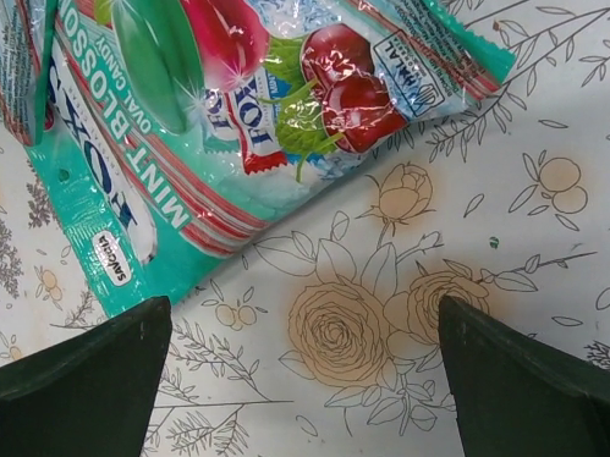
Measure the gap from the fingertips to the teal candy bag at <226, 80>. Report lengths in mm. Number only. 71
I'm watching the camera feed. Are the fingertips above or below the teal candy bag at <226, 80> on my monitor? below
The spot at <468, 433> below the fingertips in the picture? yes
